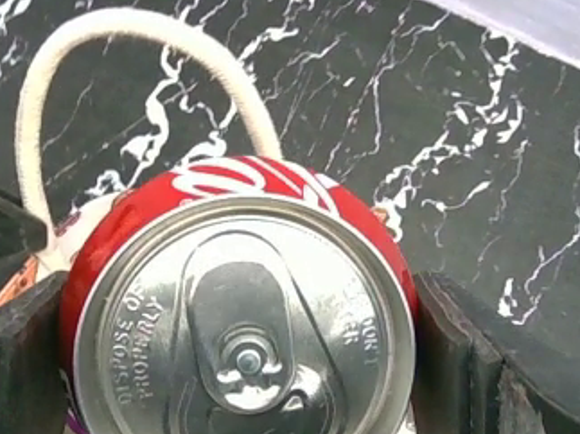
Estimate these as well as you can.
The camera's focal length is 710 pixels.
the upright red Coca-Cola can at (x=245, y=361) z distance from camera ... 5 in
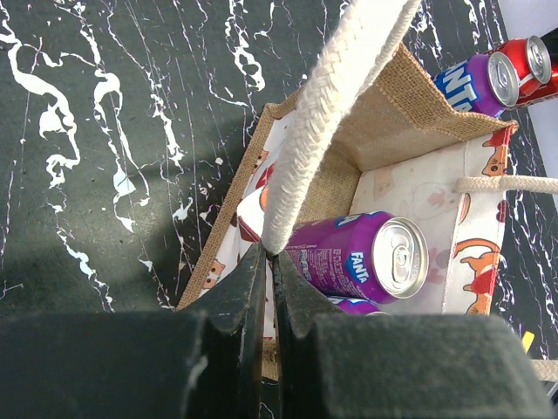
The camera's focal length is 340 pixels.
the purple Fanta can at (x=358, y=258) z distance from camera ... 9 in
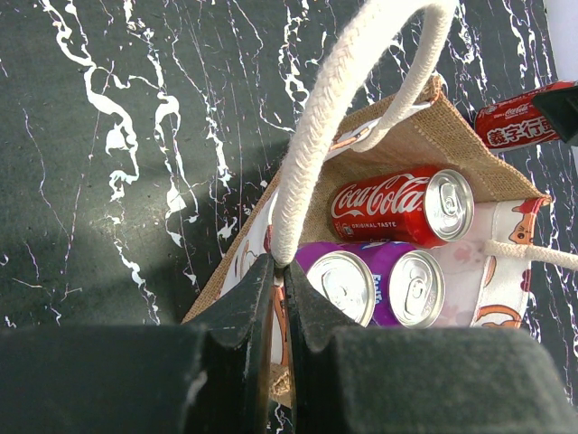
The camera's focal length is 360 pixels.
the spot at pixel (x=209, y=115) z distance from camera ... 12 in
